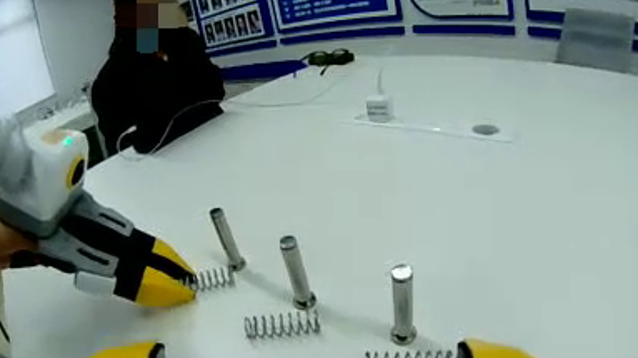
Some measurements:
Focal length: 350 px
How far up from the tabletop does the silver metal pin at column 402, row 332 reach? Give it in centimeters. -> 5.7 cm
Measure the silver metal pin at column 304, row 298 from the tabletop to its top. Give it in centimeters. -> 5.7 cm
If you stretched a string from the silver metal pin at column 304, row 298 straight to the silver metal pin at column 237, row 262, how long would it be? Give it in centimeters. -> 8.0 cm
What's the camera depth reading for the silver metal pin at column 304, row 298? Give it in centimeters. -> 24.1 cm
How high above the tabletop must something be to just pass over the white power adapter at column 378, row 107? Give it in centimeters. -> 3.9 cm
